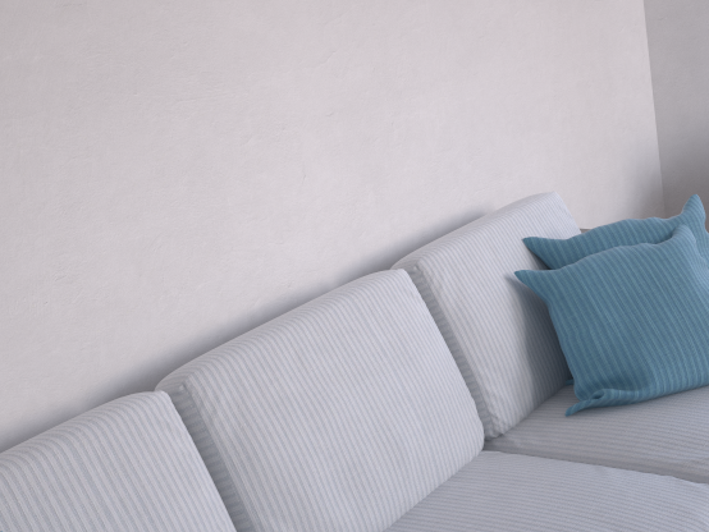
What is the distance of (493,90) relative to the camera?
113 inches

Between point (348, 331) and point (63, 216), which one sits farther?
point (348, 331)

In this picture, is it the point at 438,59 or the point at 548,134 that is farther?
the point at 548,134

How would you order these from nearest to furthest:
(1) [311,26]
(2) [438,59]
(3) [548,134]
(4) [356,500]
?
(4) [356,500] < (1) [311,26] < (2) [438,59] < (3) [548,134]

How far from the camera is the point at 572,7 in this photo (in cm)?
322

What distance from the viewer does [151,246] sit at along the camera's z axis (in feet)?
6.38

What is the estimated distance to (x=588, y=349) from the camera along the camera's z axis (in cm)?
234

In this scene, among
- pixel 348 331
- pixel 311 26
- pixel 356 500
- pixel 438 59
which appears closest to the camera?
pixel 356 500

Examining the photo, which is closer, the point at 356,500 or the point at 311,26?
the point at 356,500

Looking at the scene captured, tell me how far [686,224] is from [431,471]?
2.89 feet

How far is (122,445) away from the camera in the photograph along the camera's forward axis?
1.63m

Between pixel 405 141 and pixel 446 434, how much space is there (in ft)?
2.41

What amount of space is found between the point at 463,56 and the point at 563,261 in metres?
0.59

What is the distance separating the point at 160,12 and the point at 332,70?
0.49 metres

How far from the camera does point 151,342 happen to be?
6.41ft

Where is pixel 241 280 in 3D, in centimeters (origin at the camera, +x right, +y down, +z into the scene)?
(-21, 3, 213)

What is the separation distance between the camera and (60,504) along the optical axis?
5.01 ft

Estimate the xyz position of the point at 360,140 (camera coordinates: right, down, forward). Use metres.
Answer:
(0.01, -0.27, 2.42)

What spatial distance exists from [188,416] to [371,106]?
0.94m

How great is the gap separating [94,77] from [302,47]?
554 mm

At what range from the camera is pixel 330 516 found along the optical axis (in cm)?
186

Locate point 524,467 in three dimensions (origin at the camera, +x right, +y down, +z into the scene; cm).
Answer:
(31, 37, 212)

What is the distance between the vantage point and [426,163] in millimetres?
2634
